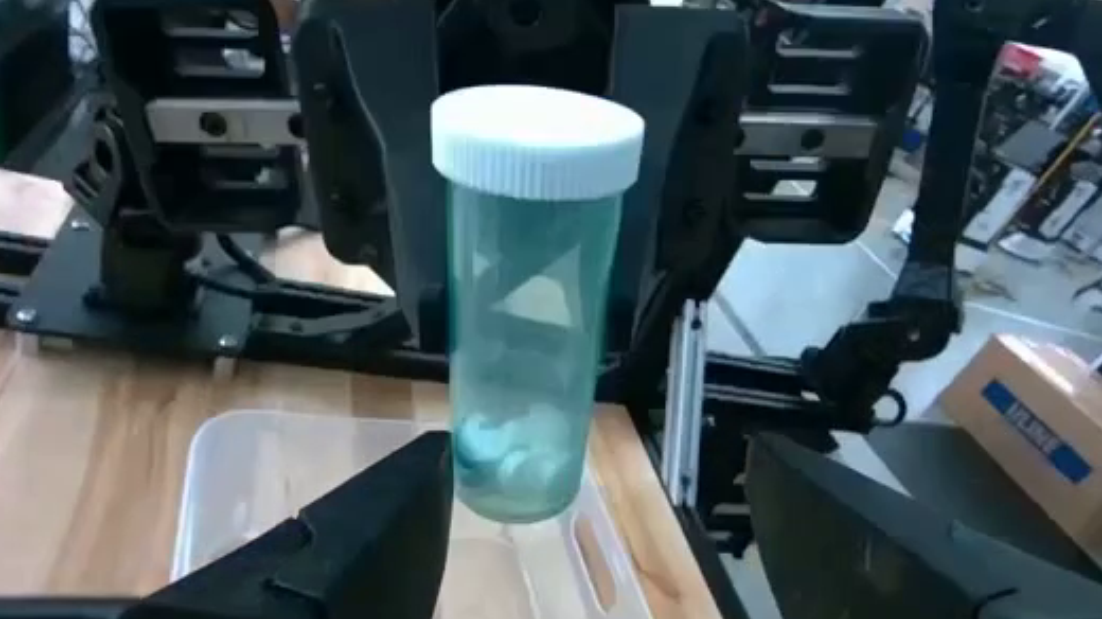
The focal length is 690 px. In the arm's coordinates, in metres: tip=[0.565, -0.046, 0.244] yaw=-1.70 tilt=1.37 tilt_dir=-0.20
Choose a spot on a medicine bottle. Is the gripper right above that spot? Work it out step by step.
Medicine bottle: at (530, 297)
Spot straight below the gripper: below the image
Gap right in the image: about -0.021 m
Gap up in the image: about 0.002 m
Image right, in the arm's axes = (cos(yaw), sin(yaw)) = (cos(-1.70), sin(-1.70)) = (-0.129, -0.992)
Image up, in the arm's axes = (-sin(yaw), cos(yaw)) = (0.992, -0.129)
Move = gap right * image right + gap up * image up = -0.021 * (-0.129, -0.992) + 0.002 * (0.992, -0.129) = (0.005, 0.021) m
New position = tip + move = (0.565, -0.046) + (0.005, 0.021) = (0.570, -0.025) m
Distance to move = sqrt(0.005^2 + 0.021^2) = 0.022 m
Lined up (within 0.02 m)? 0.022 >= 0.02, so no
